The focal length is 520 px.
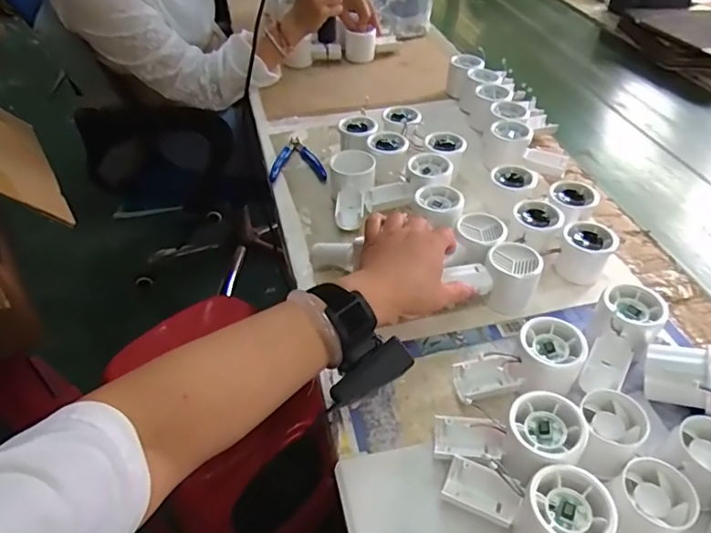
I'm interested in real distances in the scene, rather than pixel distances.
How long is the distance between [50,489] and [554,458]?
1.067ft

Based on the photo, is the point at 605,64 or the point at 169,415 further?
the point at 605,64

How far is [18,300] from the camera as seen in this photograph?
28.94 inches

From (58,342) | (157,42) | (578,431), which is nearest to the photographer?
(578,431)

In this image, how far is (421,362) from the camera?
0.508m

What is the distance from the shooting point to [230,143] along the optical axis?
1.149m

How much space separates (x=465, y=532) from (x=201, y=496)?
2.233 feet

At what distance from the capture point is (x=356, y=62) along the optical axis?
1052mm

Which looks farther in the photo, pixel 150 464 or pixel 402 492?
pixel 402 492

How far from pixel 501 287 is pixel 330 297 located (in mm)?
216

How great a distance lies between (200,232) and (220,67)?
37.44 inches

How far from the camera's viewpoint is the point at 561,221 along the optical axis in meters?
0.595

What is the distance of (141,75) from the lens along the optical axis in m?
0.941

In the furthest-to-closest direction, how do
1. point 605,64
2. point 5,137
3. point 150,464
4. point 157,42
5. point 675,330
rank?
1. point 605,64
2. point 157,42
3. point 5,137
4. point 675,330
5. point 150,464

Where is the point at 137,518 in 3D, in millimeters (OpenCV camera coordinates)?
(-125, 145, 299)

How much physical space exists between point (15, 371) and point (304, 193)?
588 millimetres

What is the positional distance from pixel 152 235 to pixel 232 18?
26.30 inches

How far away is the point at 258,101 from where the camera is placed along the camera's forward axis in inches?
36.80

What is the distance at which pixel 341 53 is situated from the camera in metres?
1.033

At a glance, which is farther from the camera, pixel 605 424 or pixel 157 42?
pixel 157 42

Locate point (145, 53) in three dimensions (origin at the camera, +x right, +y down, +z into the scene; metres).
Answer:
(-0.376, -0.382, 0.933)

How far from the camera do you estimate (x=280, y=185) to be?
72.9 cm

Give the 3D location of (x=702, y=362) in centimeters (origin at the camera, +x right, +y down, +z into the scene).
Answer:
(29.3, 8.1, 43.9)
